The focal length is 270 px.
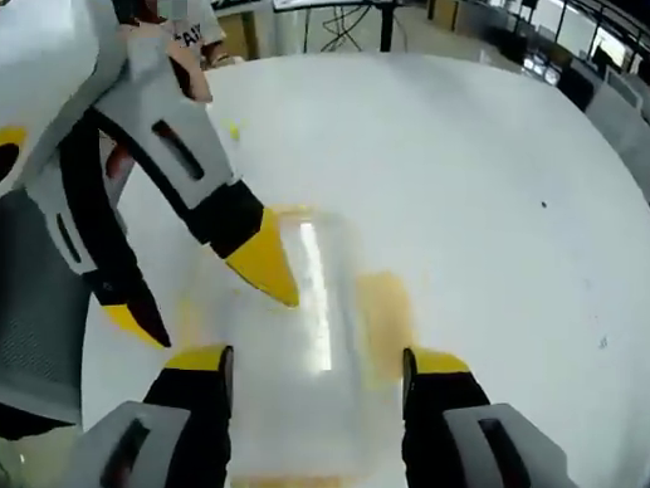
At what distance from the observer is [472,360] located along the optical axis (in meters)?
0.19

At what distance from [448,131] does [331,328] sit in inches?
12.99

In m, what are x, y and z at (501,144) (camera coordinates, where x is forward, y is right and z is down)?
(0.341, 0.287, -0.156)

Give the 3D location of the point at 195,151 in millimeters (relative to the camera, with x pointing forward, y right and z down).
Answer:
(81, -45, -32)

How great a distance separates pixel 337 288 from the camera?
231 mm

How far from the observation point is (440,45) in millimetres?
2676

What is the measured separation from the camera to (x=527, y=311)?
0.21 m

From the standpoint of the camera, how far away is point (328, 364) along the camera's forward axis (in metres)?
0.20

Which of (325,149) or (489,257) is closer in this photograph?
(489,257)

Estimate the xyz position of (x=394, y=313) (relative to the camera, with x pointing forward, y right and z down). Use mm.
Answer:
(218, 59, 60)

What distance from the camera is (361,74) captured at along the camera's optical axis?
1.455ft

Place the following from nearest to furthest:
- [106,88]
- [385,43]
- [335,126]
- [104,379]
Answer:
1. [106,88]
2. [104,379]
3. [335,126]
4. [385,43]

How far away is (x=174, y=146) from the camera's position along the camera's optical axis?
79mm

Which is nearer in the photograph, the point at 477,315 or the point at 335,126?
the point at 477,315

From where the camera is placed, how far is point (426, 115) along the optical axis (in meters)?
0.37

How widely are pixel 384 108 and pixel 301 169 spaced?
188mm

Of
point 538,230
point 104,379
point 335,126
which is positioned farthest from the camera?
point 335,126

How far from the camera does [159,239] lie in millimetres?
258

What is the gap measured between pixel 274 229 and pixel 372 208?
0.598 ft

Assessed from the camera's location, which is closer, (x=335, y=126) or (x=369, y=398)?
(x=369, y=398)

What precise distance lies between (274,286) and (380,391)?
0.448 ft

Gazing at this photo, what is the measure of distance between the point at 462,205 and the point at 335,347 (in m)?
0.21

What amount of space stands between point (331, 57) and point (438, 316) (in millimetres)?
572
